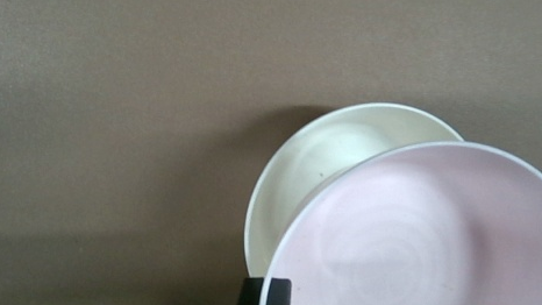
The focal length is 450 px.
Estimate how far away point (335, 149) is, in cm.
22.2
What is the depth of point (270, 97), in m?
0.228
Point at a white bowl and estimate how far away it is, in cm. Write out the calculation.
Position in the image: (320, 161)
Edge pixels: (244, 227), (419, 109)
Span in pixels = √((419 - 244)² + (227 - 109)²) = 211 px
Real span ≈ 10.0 cm
Distance from the camera = focal length × real span / span in pixels = 450 × 10.0 / 211 = 21.3 cm
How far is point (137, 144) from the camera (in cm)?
21.8
